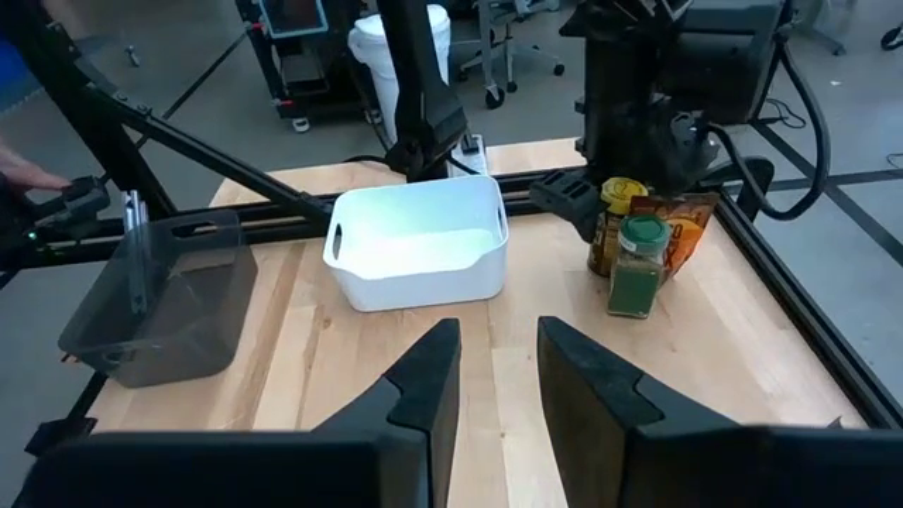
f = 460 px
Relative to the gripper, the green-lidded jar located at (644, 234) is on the right.
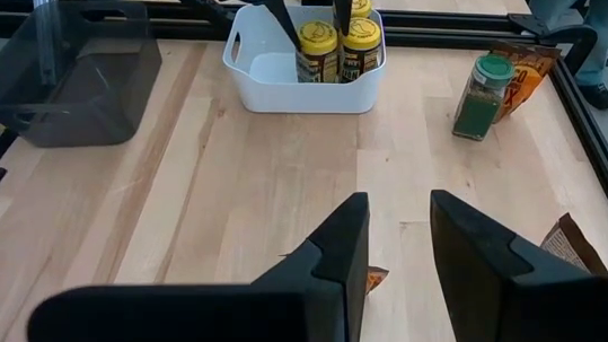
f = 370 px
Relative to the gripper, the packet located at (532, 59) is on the right.
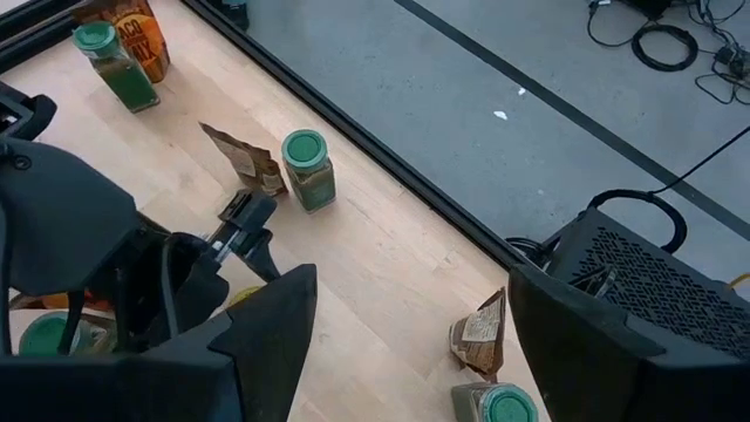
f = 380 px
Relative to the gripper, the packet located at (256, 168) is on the left.
